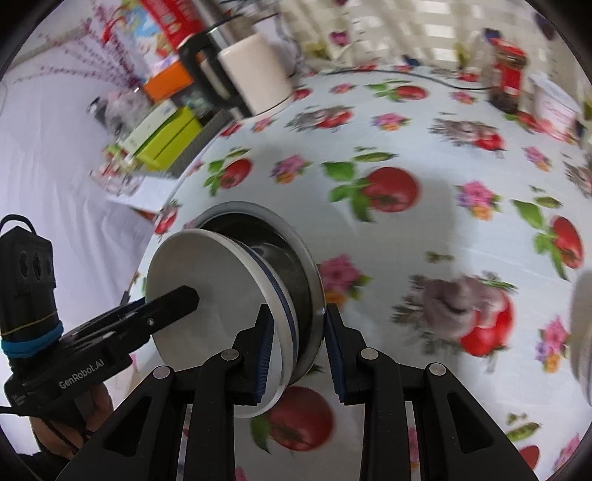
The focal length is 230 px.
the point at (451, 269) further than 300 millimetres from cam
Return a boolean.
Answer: False
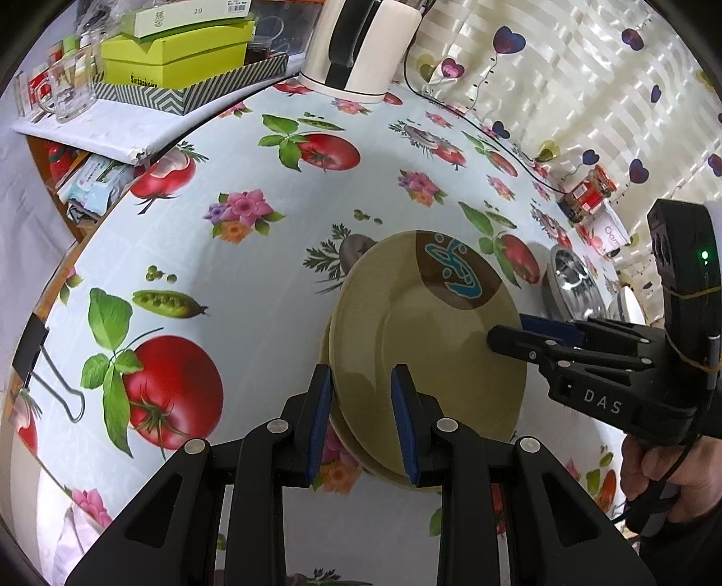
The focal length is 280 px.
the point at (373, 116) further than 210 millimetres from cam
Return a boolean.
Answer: True
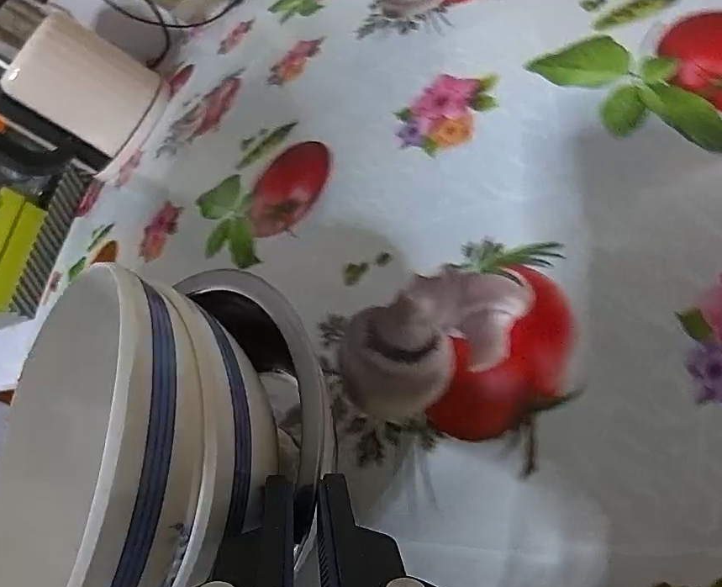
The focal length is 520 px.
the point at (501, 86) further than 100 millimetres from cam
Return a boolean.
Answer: True
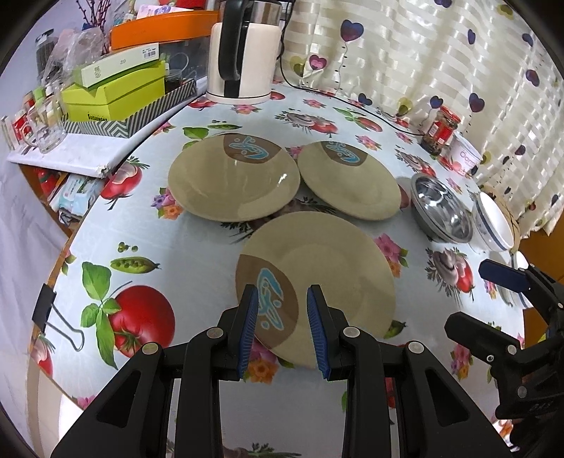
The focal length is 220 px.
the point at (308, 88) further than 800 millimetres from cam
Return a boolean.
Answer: False
